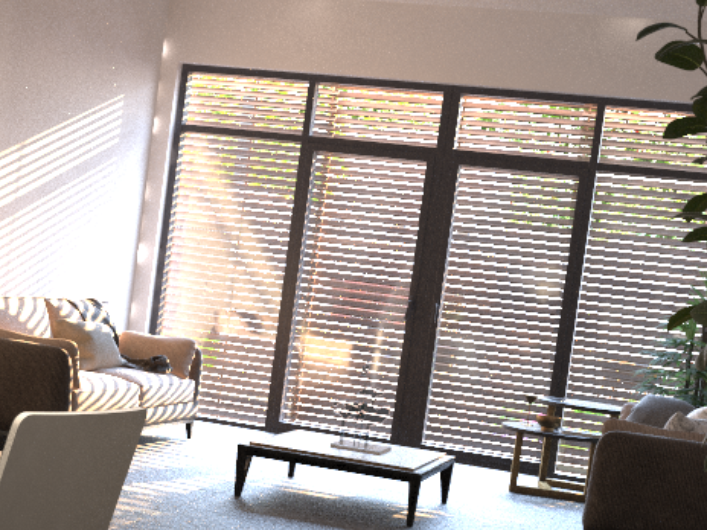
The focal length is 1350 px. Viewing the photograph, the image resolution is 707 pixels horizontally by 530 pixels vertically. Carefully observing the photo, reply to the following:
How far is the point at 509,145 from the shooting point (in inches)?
418

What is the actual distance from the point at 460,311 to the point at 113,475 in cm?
804

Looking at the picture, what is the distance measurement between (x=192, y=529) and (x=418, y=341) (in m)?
4.56

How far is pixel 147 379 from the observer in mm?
8939

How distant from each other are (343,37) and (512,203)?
1874 mm

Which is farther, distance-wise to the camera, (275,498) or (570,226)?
(570,226)

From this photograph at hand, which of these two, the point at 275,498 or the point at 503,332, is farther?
the point at 503,332

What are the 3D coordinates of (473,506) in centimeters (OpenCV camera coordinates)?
(73, 149, 828)

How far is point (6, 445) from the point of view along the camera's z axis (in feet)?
7.81

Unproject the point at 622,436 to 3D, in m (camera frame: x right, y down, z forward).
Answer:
(1.35, 0.87, 6.86)

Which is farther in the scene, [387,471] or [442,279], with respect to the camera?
[442,279]

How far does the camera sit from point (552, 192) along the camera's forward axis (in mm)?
10525

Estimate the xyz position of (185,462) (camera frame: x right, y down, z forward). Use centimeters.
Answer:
(-107, 126, 850)

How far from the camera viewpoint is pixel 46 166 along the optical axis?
940 cm

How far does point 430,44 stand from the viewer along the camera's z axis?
10.6 m

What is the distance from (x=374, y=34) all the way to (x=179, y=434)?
3.49 metres

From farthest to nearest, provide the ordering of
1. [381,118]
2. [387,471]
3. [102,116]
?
[381,118]
[102,116]
[387,471]

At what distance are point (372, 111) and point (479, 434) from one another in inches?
106

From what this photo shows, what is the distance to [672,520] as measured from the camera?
6.75 m

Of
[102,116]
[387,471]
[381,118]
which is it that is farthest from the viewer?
[381,118]

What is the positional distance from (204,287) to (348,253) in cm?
125

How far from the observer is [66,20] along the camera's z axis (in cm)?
946

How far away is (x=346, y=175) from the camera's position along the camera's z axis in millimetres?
10922
